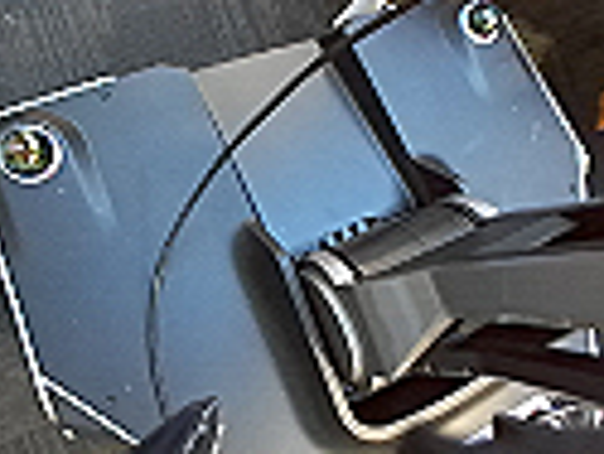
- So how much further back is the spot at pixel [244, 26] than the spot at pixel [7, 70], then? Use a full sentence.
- The front-to-back separation from the spot at pixel [7, 70] back to the spot at pixel [244, 26] is 5.1 inches.
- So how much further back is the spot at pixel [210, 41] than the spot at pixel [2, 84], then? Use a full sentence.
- The front-to-back separation from the spot at pixel [2, 84] back to the spot at pixel [210, 41] is 4.4 inches.
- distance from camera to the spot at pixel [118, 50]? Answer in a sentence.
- The distance from the camera to the spot at pixel [118, 50] comes out to 26.3 inches.
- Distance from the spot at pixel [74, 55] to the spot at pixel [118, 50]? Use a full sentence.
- Measured in 3D, the distance from the spot at pixel [118, 50] to the spot at pixel [74, 55] is 2.6 inches.
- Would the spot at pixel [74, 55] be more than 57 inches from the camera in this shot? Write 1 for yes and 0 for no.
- 0
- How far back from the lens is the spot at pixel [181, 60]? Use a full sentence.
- Measured from the camera, the spot at pixel [181, 60] is 27.6 inches away.
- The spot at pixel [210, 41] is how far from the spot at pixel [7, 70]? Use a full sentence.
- The actual distance between the spot at pixel [7, 70] and the spot at pixel [210, 41] is close to 12.2 inches.
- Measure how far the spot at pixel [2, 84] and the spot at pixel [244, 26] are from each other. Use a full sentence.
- Going straight from the spot at pixel [2, 84] to the spot at pixel [244, 26] covers 15.2 inches.
